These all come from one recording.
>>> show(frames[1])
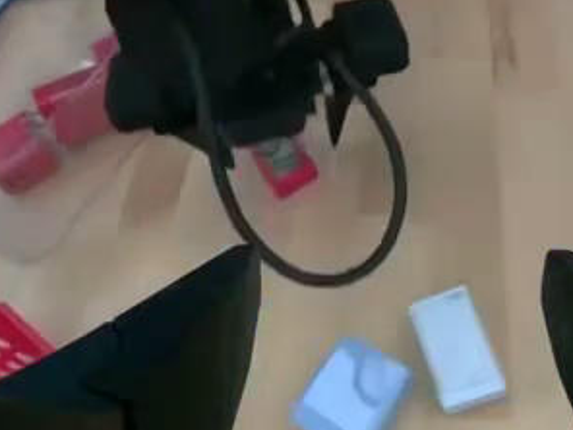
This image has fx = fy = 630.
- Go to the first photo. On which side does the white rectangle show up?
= right
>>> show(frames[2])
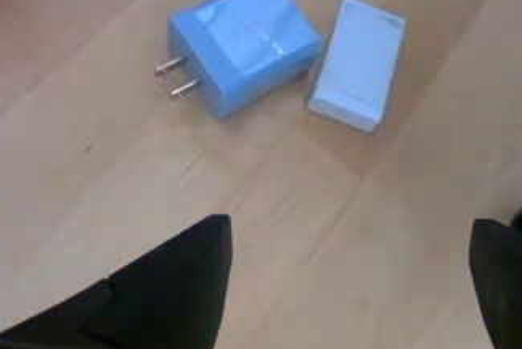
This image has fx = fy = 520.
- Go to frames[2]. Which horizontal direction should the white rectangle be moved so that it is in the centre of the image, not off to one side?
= left
